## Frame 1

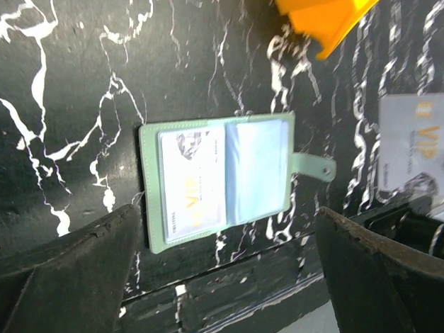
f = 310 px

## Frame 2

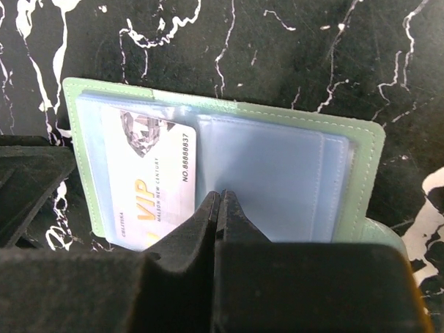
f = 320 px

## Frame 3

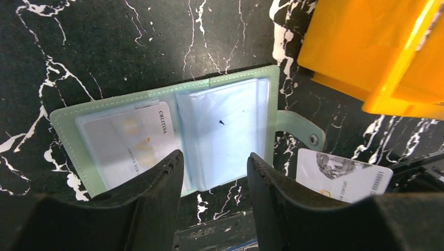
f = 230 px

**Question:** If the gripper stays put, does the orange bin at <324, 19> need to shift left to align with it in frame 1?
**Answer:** Yep.

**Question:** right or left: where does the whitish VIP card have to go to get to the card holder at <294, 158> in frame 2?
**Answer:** Right.

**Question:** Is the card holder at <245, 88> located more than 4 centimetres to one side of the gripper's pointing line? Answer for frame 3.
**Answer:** Nope.

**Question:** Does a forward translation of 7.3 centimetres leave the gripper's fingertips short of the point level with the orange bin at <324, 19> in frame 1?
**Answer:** Yep.

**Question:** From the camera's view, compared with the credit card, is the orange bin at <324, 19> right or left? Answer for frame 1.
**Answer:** Right.

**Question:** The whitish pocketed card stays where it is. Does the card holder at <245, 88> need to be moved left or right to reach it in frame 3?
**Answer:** Right.

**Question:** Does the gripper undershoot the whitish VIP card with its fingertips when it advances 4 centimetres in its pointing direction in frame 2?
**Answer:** Nope.

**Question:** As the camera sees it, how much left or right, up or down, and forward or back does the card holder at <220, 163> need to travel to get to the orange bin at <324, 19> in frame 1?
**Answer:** Right by 8.6 centimetres, up by 11.6 centimetres and back by 1.8 centimetres.

